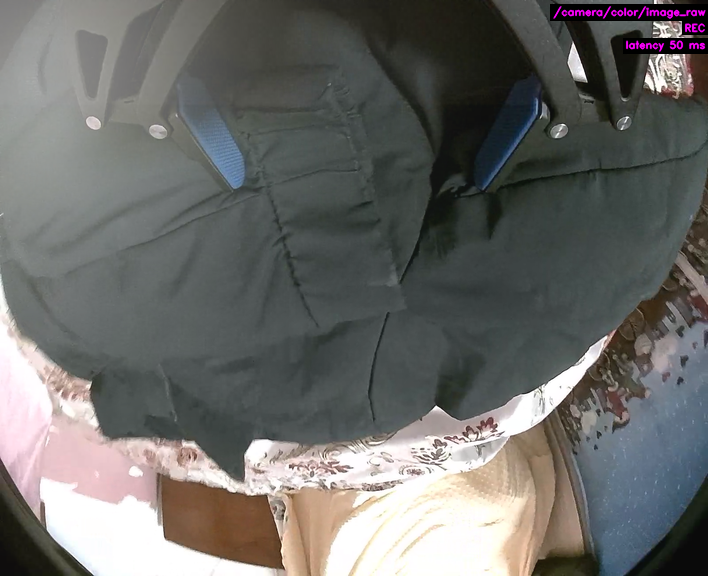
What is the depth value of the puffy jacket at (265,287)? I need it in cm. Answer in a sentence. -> Its depth is about 10.8 cm.
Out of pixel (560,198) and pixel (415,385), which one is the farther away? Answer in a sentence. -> Pixel (415,385) is farther.
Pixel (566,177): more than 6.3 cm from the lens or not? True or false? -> true
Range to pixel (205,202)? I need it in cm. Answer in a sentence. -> The camera is 9.7 cm from pixel (205,202).
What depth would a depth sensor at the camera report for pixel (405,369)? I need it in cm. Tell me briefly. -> Roughly 15.2 cm from the viewpoint.
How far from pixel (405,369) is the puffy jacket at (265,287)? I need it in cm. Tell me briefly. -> Straight line: 9.5 cm.
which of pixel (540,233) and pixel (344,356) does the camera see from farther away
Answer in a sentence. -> That's pixel (344,356).
